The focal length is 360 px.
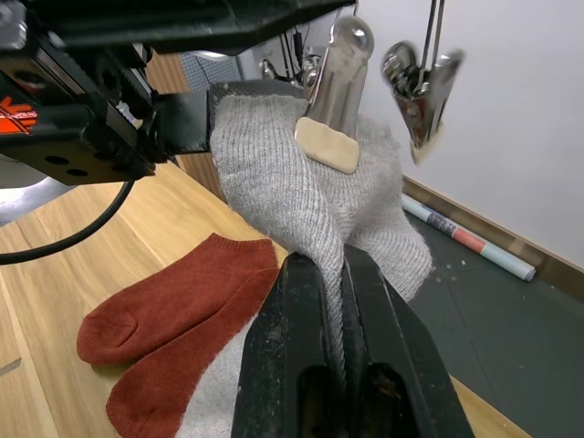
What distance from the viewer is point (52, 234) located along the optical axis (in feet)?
1.41

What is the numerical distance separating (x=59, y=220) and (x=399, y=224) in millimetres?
467

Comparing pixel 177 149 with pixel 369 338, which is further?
pixel 177 149

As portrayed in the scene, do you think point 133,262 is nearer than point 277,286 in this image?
No

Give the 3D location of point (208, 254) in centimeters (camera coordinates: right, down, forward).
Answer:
(-8.7, 3.9, 36.6)

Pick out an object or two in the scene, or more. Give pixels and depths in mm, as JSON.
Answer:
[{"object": "light grey ribbed-knit sock", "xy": [301, 192], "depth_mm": 90}]

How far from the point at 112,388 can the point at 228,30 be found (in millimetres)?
279

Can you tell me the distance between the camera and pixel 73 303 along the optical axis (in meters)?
0.35

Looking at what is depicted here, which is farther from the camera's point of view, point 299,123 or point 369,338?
point 299,123

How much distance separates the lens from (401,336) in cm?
6.1

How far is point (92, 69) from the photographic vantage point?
96 mm

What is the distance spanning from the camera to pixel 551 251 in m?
0.93

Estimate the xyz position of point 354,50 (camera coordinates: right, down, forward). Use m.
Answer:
(0.017, -0.047, 0.101)

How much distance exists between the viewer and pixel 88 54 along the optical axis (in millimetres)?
91

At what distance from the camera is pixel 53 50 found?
0.08 m

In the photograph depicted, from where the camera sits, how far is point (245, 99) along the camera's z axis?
0.357 feet

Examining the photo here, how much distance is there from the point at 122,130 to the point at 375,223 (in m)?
0.08

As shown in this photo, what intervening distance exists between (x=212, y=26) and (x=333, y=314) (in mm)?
69
